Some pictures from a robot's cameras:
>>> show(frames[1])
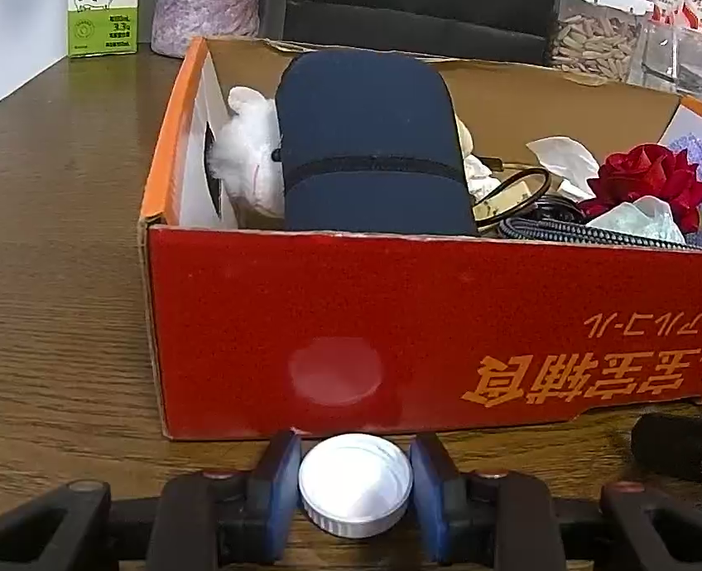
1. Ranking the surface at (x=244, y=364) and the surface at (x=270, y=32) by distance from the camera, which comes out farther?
The surface at (x=270, y=32), it's more distant.
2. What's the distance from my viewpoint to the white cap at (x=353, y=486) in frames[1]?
14.9 cm from the camera.
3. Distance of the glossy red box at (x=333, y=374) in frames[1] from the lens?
The camera is 16.4 cm from the glossy red box at (x=333, y=374) in frames[1].
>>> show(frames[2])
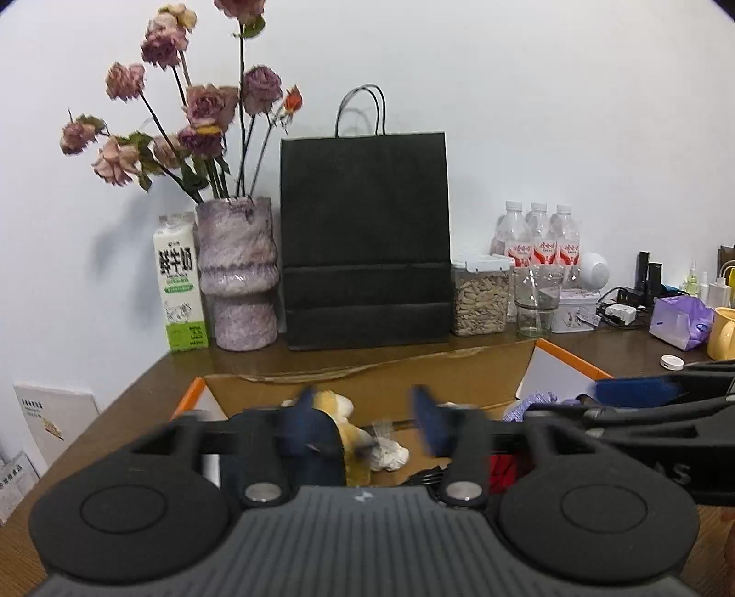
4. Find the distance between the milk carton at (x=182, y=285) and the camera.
About 51.1 cm from the camera.
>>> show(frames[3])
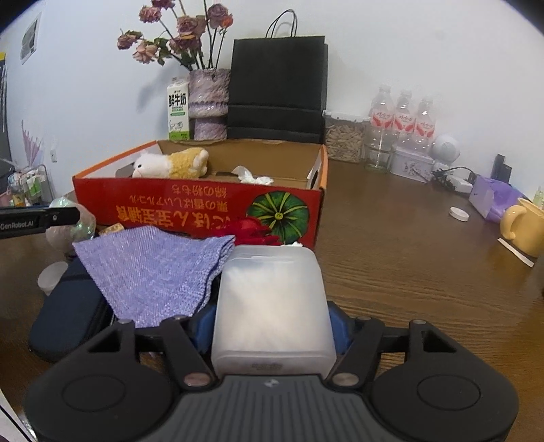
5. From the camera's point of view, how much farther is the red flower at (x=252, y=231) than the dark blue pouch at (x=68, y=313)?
Estimated 7.7 cm.
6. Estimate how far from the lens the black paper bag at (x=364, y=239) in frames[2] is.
That's 50.1 cm.
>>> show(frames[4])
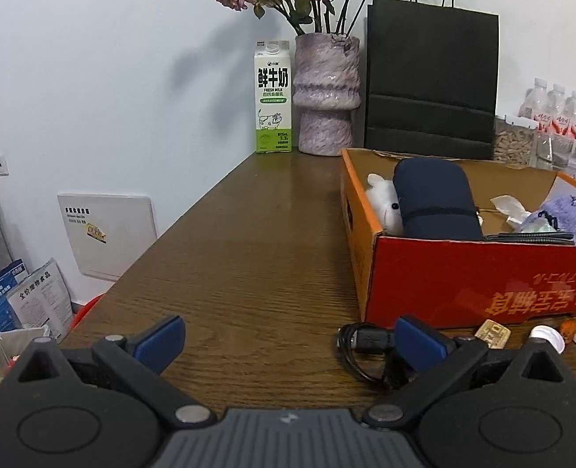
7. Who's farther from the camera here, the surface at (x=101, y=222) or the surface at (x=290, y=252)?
The surface at (x=101, y=222) is further.
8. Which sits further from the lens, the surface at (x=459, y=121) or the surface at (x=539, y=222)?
My answer is the surface at (x=459, y=121).
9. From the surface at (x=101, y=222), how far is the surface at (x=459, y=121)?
Somewhere around 104.4 cm.
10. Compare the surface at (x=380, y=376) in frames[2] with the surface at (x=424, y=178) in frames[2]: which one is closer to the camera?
The surface at (x=380, y=376) in frames[2] is in front.
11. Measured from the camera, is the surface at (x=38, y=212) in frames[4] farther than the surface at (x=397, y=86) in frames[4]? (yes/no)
yes
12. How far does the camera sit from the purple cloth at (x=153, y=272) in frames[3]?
Roughly 19.0 cm from the viewpoint.
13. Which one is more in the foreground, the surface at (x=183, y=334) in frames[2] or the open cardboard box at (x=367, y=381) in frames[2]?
It's the open cardboard box at (x=367, y=381) in frames[2].
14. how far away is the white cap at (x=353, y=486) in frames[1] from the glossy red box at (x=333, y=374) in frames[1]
Approximately 3.1 cm.
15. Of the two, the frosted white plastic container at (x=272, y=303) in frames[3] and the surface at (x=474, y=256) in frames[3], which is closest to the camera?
The nearer one is the frosted white plastic container at (x=272, y=303) in frames[3].
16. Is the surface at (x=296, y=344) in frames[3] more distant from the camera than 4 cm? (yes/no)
yes
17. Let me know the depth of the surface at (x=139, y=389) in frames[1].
Estimated at 19.1 cm.
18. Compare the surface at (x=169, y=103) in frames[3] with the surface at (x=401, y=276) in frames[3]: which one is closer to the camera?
Closer: the surface at (x=401, y=276) in frames[3]
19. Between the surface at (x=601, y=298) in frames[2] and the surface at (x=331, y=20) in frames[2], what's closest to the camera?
I'd say the surface at (x=331, y=20) in frames[2].
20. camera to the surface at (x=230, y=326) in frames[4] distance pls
Depth: 21.8 cm.
